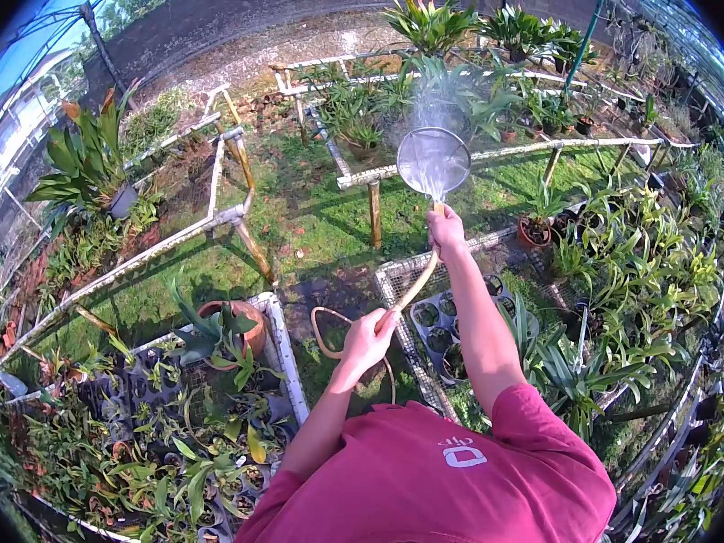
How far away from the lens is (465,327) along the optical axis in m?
0.453

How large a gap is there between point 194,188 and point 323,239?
4.782ft

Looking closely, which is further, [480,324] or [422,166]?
[422,166]

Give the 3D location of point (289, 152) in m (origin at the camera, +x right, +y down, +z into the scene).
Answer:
(-0.651, -1.073, 2.285)

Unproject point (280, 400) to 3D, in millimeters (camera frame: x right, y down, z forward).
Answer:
(-249, 393, 759)

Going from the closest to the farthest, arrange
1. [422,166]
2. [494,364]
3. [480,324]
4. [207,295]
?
[494,364], [480,324], [422,166], [207,295]

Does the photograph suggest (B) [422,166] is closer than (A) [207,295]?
Yes

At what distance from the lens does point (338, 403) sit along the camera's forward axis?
420 millimetres

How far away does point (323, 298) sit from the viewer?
65.60 inches

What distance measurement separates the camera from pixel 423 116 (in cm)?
132.4

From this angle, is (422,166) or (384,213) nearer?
(422,166)

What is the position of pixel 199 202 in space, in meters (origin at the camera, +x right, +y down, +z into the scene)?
(-1.468, -0.634, 2.157)

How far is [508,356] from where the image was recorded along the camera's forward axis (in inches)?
15.03

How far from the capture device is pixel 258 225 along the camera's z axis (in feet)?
6.335

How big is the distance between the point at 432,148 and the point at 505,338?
0.500 metres

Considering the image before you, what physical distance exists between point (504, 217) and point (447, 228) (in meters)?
1.665

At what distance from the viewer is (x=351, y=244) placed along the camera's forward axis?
1.860m

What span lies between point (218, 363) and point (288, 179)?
1761mm

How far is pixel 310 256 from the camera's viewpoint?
179.7cm

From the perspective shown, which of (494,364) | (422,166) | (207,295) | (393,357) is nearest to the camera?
(494,364)

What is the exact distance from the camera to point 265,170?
2255mm

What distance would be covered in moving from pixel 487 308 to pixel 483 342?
0.194ft

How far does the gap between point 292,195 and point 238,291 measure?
2.831 feet
